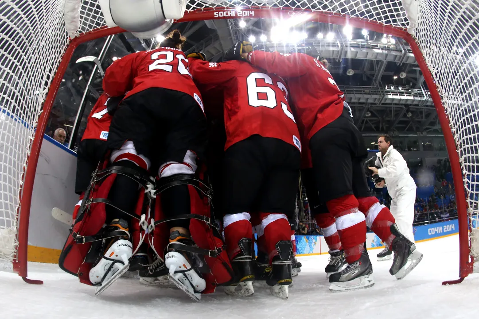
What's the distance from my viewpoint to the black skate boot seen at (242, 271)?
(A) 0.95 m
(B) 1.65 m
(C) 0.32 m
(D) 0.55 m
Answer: B
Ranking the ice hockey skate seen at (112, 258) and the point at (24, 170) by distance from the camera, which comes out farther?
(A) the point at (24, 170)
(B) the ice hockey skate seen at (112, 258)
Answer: A
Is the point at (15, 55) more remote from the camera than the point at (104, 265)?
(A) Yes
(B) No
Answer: A
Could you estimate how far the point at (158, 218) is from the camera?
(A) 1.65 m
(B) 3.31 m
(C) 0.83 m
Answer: A
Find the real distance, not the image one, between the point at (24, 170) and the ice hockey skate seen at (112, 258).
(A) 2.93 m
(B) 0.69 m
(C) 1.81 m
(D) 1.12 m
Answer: B
